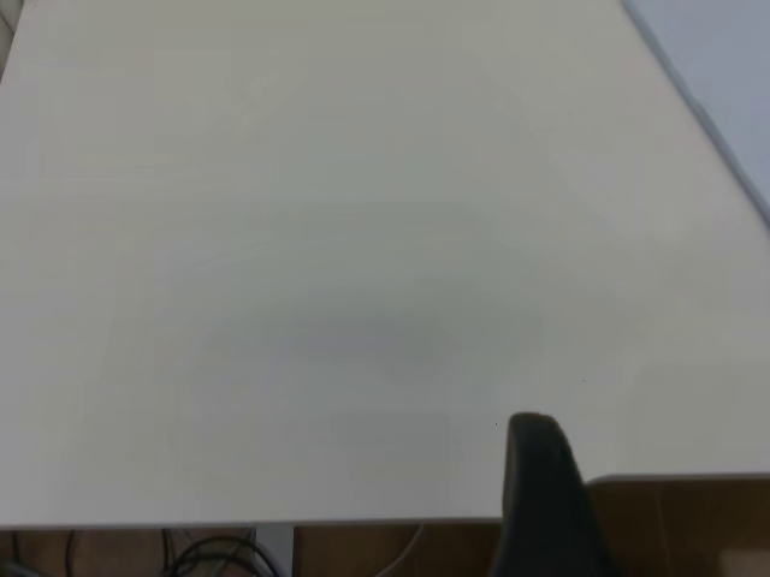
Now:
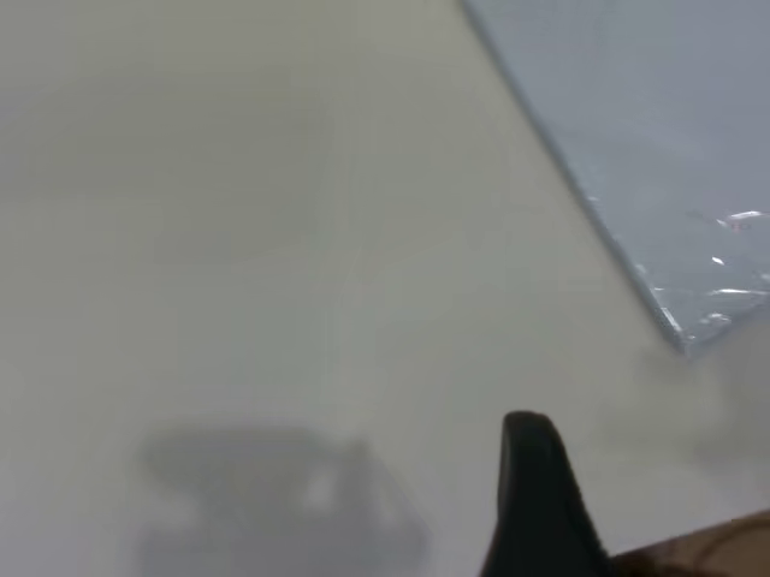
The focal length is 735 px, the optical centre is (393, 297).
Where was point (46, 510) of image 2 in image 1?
[244, 317]
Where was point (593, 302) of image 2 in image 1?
[737, 247]
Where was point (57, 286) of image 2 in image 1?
[286, 169]
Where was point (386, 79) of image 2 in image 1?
[566, 63]
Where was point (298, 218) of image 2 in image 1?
[478, 149]
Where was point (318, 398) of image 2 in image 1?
[472, 279]
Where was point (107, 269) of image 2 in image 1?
[325, 163]
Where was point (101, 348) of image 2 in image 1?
[309, 214]
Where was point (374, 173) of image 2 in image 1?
[546, 126]
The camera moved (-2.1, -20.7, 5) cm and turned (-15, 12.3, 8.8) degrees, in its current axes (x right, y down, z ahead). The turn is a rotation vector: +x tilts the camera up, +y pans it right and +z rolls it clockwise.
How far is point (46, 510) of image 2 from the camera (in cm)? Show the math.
Same point in image 1: (244, 317)
Lens distortion: small
With the camera's turn undone = (244, 317) rotated by (15, -12.3, -8.8) degrees = (53, 154)
Disparity in y = 154 − 510 = -356 px
Pixels from centre = 154 − 297 = -143 px
Depth = (focal length × move down − pixels from centre × move ahead) / disparity = (735 × (-20.7) − (-143) × 5) / (-356) = (-15214.5 − (-715)) / (-356) = -14499.5 / (-356) = 40.7 cm
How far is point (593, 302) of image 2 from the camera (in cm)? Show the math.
Same point in image 1: (737, 247)
Lens distortion: small
With the camera's turn undone = (737, 247) rotated by (15, -12.3, -8.8) degrees = (548, 16)
Disparity in y = 16 − 302 = -286 px
Pixels from centre = 16 − 297 = -281 px
Depth = (focal length × move down − pixels from centre × move ahead) / disparity = (735 × (-20.7) − (-281) × 5) / (-286) = (-15214.5 − (-1405)) / (-286) = -13809.5 / (-286) = 48.3 cm
